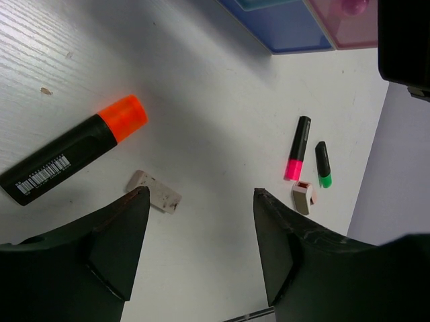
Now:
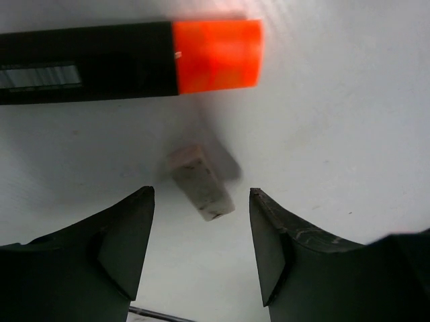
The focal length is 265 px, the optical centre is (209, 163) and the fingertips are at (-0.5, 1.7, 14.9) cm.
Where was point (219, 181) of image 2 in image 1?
[162, 183]
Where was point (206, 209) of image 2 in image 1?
[167, 205]
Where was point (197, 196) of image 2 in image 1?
[157, 198]
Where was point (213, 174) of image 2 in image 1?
[158, 180]
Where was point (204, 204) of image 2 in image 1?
[164, 202]
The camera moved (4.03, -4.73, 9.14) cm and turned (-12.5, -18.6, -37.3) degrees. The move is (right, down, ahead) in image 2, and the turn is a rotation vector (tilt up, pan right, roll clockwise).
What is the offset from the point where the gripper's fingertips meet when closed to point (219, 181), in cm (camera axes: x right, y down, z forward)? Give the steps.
Match in image 1: (162, 183)
Lens distortion: small
Corrected for the turn = (162, 183) rotated by (12.5, 18.6, 37.3) degrees = (259, 123)
Parallax in y = 123 - 181 = -58 px
Pixels from centre = 123 - 163 = -40 px
Depth = (focal length × move down - pixels from centre × move ahead) / parallax = (265 × (-4.73) - (-40) × 9.14) / (-58) = (-1253.45 - (-365.6)) / (-58) = -887.85 / (-58) = 15.3 cm
Right of the camera = (x - centre x) × depth / focal length = (219 - 209) × 15.3 / 265 = 0.6 cm
Down from the camera = (y - centre y) × depth / focal length = (181 - 163) × 15.3 / 265 = 1.0 cm
Offset = (right, down, depth) - fingertips = (0.6, 1.0, 15.3) - (-0.5, 1.7, 14.9) = (1.1, -0.7, 0.4) cm
Between the fingers? maybe
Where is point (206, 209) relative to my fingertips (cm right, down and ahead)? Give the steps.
Match in image 1: (167, 205)
Lens distortion: small
Corrected for the turn = (167, 205) rotated by (12.5, 18.6, 37.3) degrees = (250, 144)
Parallax in y = 144 - 209 = -65 px
Pixels from centre = 144 - 163 = -19 px
Depth = (focal length × move down - pixels from centre × move ahead) / parallax = (265 × (-4.73) - (-19) × 9.14) / (-65) = (-1253.45 - (-173.66)) / (-65) = -1079.79 / (-65) = 16.6 cm
Right of the camera = (x - centre x) × depth / focal length = (206 - 209) × 16.6 / 265 = -0.2 cm
Down from the camera = (y - centre y) × depth / focal length = (209 - 163) × 16.6 / 265 = 2.9 cm
Offset = (right, down, depth) - fingertips = (-0.2, 2.9, 16.6) - (-0.5, 1.7, 14.9) = (0.3, 1.2, 1.7) cm
Between the fingers? no
